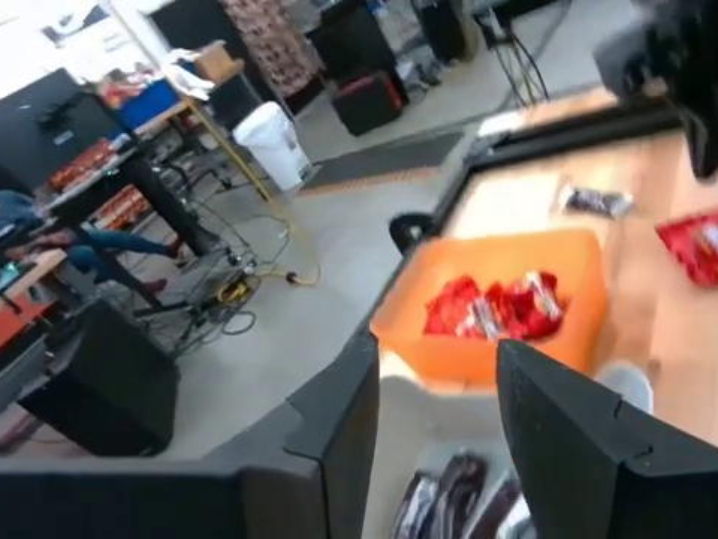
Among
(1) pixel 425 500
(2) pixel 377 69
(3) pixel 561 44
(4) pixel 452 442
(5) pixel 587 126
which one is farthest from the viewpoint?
(2) pixel 377 69

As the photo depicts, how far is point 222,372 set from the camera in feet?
8.350

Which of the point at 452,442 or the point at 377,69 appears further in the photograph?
the point at 377,69

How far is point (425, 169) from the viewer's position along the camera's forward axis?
10.252 feet

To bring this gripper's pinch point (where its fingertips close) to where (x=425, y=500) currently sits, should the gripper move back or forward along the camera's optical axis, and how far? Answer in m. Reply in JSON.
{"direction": "forward", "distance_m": 0.224}

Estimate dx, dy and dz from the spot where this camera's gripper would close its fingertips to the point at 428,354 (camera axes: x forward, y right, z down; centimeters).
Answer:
(29.4, 4.0, 5.1)

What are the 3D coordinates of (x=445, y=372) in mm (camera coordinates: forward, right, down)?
(412, 74, 88)

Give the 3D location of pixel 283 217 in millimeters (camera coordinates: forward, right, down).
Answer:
(3844, -581, -402)

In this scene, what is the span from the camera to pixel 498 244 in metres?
0.451

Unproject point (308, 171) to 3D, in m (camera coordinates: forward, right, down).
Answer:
(4.400, -0.440, -0.878)

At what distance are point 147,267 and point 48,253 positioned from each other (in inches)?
58.38

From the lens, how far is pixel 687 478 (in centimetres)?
4.4

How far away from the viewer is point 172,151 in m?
4.418

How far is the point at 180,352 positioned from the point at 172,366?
8.74 inches

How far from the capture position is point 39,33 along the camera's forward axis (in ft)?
13.760

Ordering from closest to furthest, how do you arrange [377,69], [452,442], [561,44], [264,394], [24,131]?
1. [452,442]
2. [264,394]
3. [24,131]
4. [561,44]
5. [377,69]

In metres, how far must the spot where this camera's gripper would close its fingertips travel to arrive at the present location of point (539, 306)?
0.315

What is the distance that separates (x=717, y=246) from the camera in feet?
1.238

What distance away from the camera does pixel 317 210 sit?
3586 mm

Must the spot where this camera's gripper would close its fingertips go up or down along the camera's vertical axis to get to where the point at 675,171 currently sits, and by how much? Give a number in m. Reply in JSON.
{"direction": "up", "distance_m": 0.122}

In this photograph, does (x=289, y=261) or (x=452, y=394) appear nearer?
(x=452, y=394)

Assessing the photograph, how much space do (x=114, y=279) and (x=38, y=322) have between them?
0.564 metres

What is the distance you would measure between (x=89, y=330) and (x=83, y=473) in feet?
8.371

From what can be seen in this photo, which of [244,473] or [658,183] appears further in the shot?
[658,183]

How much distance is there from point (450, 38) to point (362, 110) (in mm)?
1278

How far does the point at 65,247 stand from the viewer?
2.877 metres
